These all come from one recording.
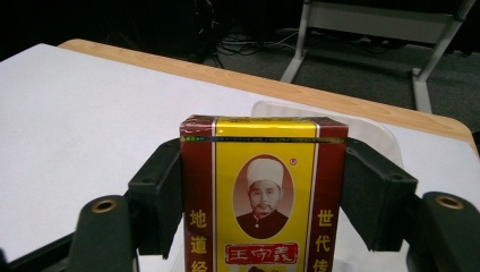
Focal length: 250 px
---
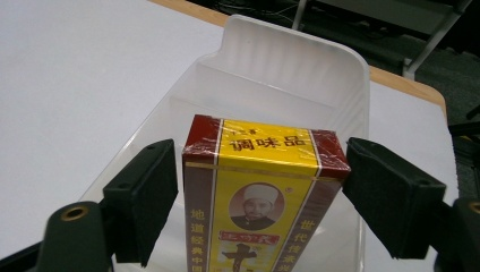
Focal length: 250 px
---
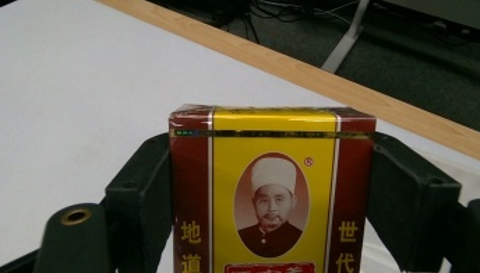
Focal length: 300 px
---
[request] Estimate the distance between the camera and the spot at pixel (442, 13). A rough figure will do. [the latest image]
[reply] It's roughly 1352 mm from the lens.
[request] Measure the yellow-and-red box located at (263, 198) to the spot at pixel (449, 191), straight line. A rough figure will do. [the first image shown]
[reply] Best guess: 299 mm.
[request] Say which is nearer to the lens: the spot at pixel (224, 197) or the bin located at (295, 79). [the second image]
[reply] The spot at pixel (224, 197) is nearer.
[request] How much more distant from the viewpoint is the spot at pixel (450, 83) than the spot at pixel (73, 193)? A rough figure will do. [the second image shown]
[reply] About 1366 mm.
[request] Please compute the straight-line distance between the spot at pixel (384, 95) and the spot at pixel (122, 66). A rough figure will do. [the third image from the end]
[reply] roughly 1420 mm
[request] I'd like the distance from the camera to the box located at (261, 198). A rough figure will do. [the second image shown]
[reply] Somewhere near 97 mm.
